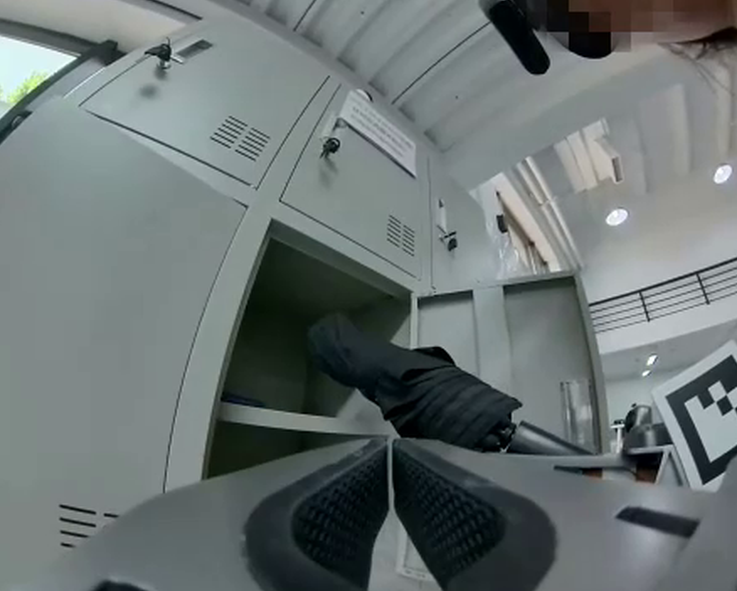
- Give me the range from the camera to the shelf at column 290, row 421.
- 27.7 centimeters
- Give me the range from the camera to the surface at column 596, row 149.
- 319.9 centimeters
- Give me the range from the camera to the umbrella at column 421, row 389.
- 19.5 centimeters
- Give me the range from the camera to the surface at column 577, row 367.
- 25.1 centimeters
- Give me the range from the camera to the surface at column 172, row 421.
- 16.4 centimeters
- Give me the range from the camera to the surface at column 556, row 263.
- 499.6 centimeters
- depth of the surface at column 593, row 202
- 398.9 centimeters
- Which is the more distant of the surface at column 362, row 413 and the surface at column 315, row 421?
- The surface at column 362, row 413
